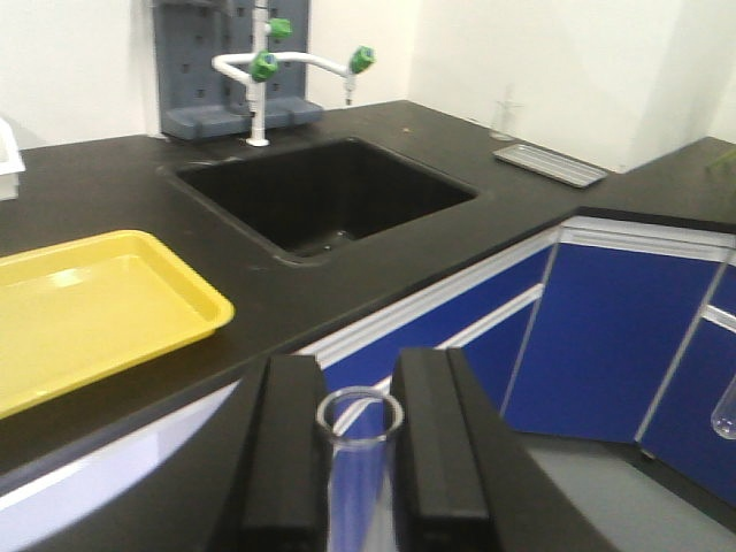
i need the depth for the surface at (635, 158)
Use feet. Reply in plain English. Roughly 4.6 ft from the viewpoint.
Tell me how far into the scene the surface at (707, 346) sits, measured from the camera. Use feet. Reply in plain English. Estimated at 4.5 ft.
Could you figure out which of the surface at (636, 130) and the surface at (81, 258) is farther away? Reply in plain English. The farther one is the surface at (636, 130).
